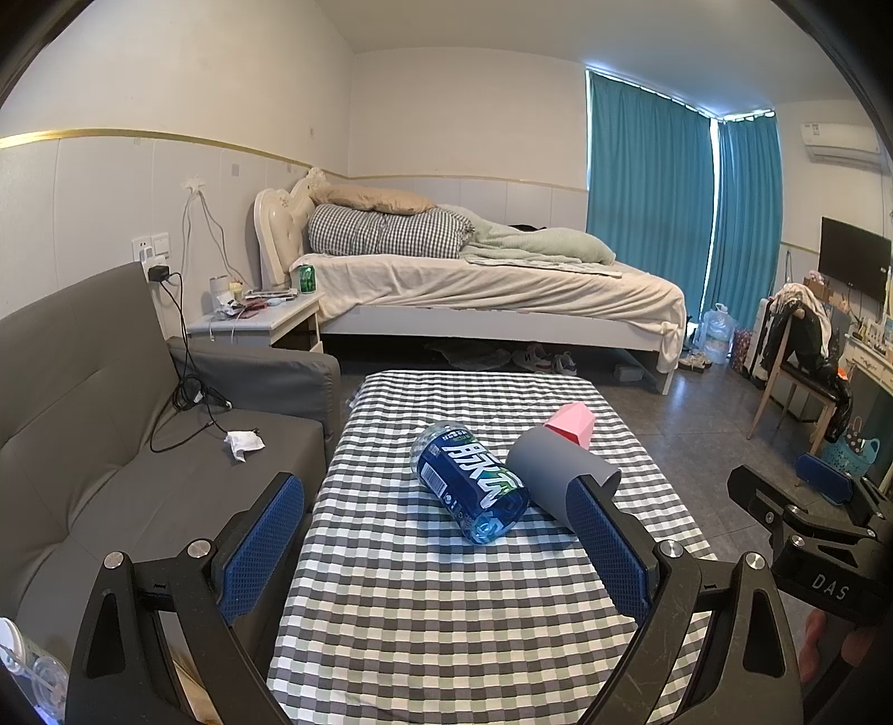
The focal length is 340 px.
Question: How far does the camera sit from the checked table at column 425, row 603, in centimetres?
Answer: That's 22.5 cm.

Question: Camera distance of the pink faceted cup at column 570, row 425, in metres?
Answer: Around 0.349 m.

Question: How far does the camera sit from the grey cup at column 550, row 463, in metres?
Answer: 0.288 m or so.

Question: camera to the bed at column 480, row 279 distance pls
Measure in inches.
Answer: Approximately 57.1 in.

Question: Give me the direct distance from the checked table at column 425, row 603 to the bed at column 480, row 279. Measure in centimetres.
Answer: 138.8 cm

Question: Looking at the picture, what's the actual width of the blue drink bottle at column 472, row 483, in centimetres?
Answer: Probably around 6.2 cm.

